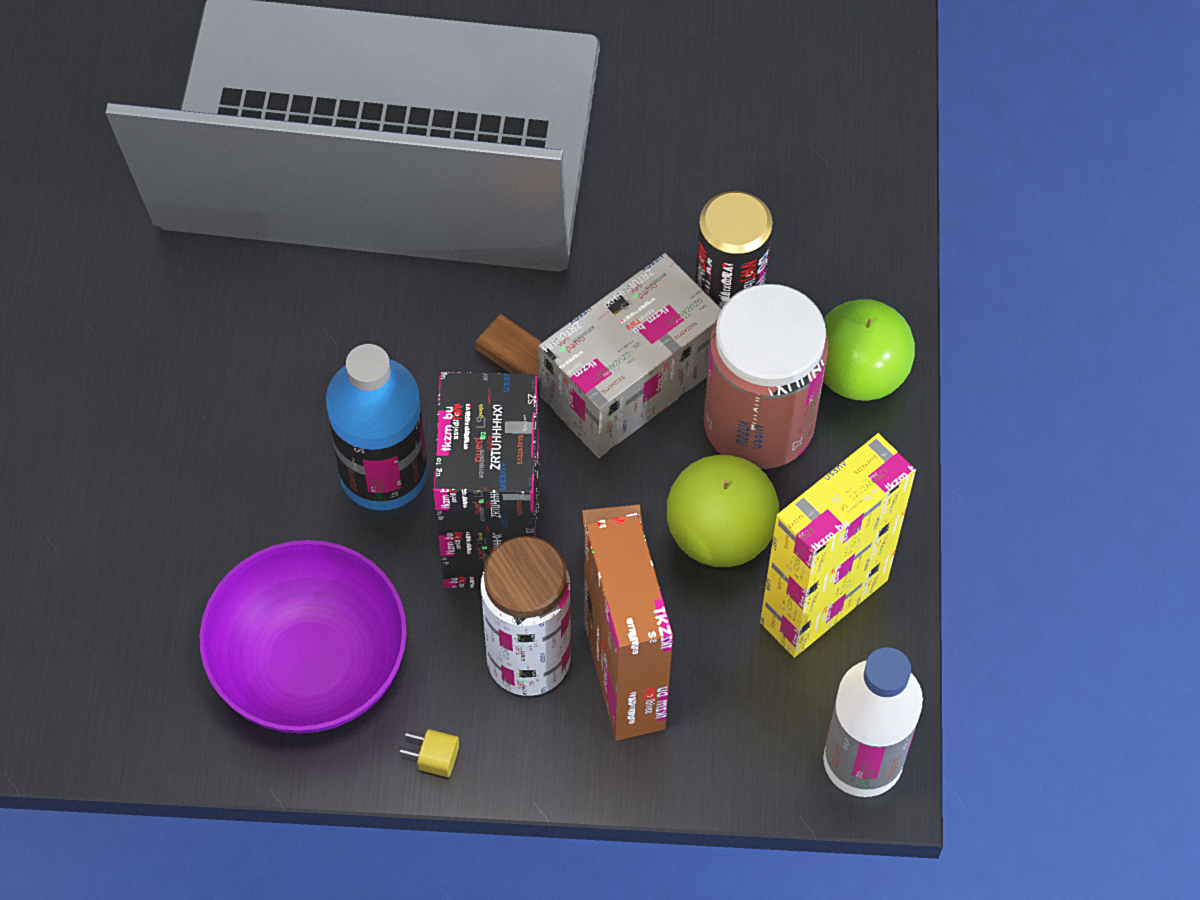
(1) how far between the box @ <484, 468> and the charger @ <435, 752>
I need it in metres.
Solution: 0.21 meters or so.
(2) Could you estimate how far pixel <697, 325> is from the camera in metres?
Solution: Pixel <697, 325> sits about 1.93 meters away.
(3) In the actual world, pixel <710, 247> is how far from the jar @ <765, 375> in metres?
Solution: Somewhere around 0.12 meters.
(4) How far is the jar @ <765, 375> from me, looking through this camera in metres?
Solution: 1.84 meters.
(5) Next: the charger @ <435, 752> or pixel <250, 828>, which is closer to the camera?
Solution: Pretty sure it's the charger @ <435, 752>.
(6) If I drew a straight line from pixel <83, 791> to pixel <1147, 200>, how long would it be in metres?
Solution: Roughly 1.53 meters.
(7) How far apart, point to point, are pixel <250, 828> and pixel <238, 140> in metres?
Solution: Around 0.91 meters.
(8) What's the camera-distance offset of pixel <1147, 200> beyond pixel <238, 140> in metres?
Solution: Depth difference is 1.03 meters.
